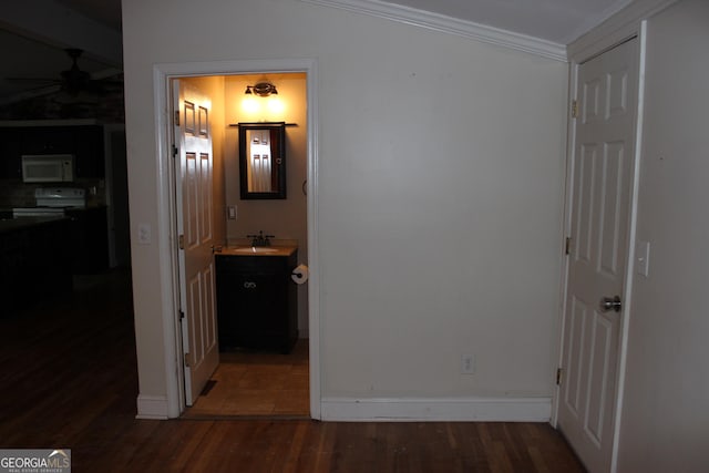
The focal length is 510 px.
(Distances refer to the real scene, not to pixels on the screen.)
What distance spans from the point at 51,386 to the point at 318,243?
230cm

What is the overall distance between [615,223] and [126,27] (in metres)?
2.78

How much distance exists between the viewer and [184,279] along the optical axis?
3.18m

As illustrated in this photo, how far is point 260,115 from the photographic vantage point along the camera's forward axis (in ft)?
14.3

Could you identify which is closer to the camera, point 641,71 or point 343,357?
point 641,71

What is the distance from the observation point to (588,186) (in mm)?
2580

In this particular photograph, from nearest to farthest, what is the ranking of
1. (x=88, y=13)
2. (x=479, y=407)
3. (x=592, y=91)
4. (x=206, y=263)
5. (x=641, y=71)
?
(x=641, y=71) → (x=592, y=91) → (x=479, y=407) → (x=206, y=263) → (x=88, y=13)

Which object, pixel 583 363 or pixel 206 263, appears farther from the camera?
pixel 206 263

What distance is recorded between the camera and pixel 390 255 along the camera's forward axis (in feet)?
9.84

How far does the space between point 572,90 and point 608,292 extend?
3.73 feet

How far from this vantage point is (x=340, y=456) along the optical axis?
2.72 metres

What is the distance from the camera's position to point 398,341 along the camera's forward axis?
10.0 feet

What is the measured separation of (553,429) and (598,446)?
0.59 metres

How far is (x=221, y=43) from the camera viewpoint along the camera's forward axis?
2.90m

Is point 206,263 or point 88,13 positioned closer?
point 206,263

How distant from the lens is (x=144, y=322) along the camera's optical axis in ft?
10.3

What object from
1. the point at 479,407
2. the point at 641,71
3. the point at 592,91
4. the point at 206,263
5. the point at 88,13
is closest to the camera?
the point at 641,71

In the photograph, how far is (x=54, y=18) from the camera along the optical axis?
437 centimetres

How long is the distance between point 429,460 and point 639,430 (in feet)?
3.48

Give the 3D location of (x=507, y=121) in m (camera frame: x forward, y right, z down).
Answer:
(2.88, 0.86, -0.65)

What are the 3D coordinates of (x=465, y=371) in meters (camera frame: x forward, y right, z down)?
(3.06, 0.67, 0.81)

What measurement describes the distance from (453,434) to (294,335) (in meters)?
1.89

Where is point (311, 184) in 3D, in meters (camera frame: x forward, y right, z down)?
(2.95, -0.25, -0.30)
